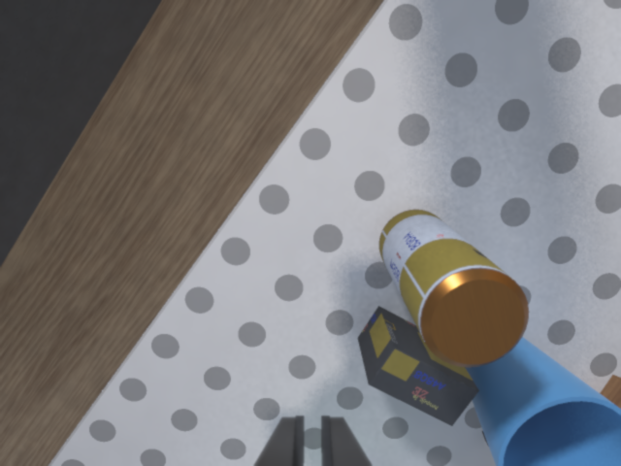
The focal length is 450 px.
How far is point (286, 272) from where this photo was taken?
350 mm

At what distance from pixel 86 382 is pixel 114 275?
0.963 ft

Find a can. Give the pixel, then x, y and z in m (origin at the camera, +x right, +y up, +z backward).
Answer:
[452, 290], at (0.067, -0.027, -0.211)

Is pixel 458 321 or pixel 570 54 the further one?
pixel 570 54

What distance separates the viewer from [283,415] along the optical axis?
386 mm

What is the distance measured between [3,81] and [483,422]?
2.239 ft

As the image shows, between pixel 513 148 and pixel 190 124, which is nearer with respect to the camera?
pixel 513 148

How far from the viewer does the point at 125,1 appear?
75.0 cm

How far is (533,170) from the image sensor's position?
33.2cm

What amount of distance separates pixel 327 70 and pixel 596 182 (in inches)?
26.41

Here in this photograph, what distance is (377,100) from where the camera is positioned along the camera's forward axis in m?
0.317

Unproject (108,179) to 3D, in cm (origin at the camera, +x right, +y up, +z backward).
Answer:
(-43.2, 11.5, -96.5)

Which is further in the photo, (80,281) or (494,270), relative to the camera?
(80,281)

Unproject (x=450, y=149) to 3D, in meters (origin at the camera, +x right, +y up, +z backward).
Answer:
(0.101, 0.060, -0.327)

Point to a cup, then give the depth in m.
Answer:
(550, 428), 0.332 m

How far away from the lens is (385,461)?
400 millimetres

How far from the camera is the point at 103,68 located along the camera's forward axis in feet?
2.741

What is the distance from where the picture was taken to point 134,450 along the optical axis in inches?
15.48

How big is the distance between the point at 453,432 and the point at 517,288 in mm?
233

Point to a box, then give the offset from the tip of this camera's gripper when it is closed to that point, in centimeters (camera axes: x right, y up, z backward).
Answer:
(412, 368), offset (6.8, -3.9, -18.1)
